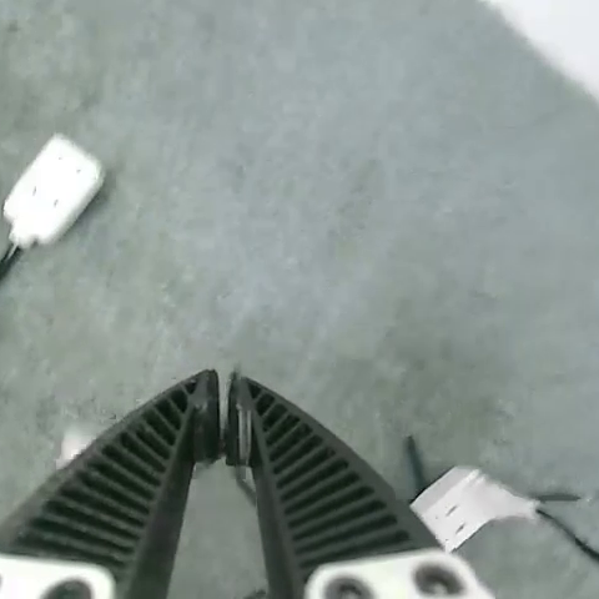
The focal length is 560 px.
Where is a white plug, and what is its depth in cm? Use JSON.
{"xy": [58, 186], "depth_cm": 29.4}
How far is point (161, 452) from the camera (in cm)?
10.6
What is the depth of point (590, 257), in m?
0.409
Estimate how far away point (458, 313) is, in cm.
37.0
